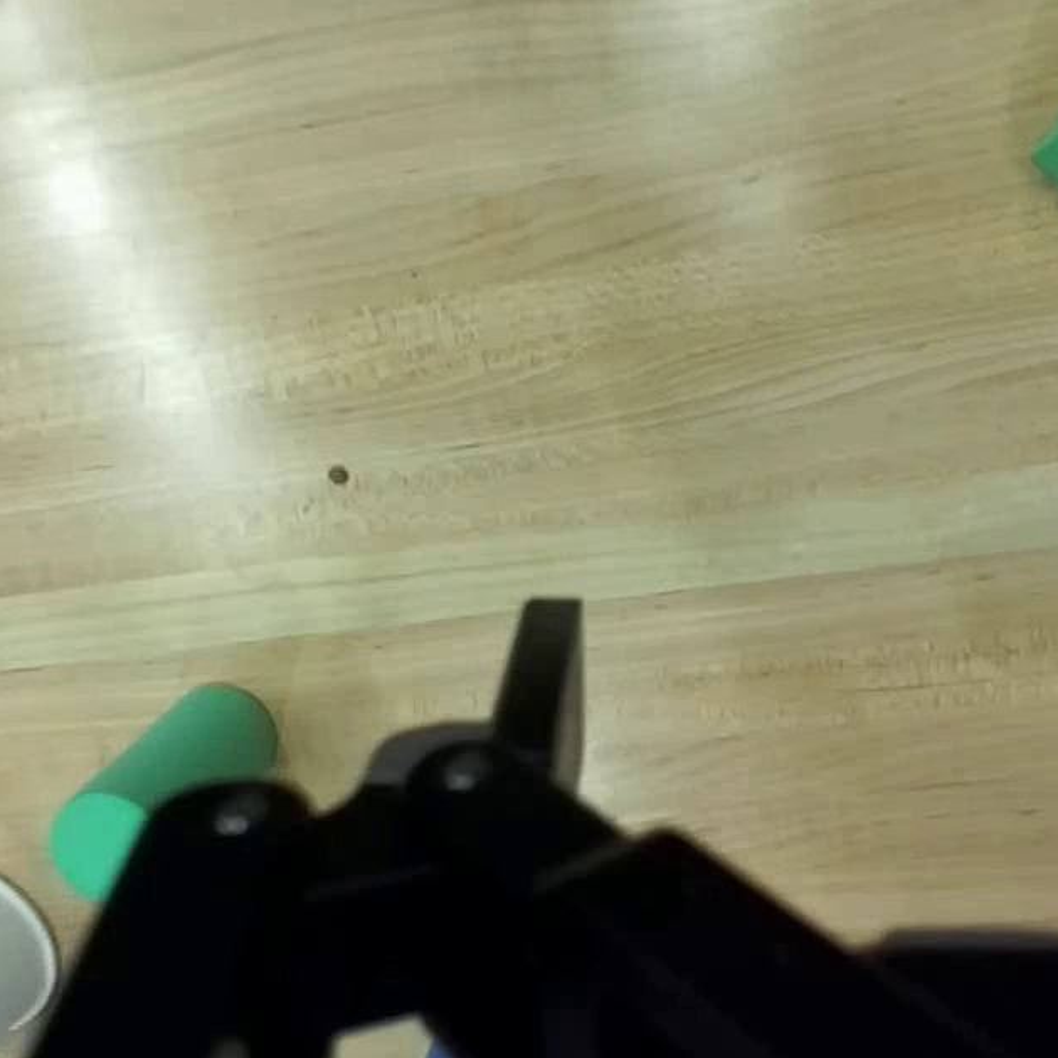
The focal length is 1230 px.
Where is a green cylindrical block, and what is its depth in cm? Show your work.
Pixel: (204, 744)
Endpoints: (55, 866), (262, 705)
Apparent size = sqrt((262 - 55)**2 + (866 - 705)**2) = 262 px
Actual size ~ 8.1 cm
Distance from the camera = focal length * actual size / apparent size = 1230 * 8.1 / 262 = 38.0 cm
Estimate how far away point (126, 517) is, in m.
0.403
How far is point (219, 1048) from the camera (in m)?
0.081
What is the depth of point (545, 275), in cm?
36.7
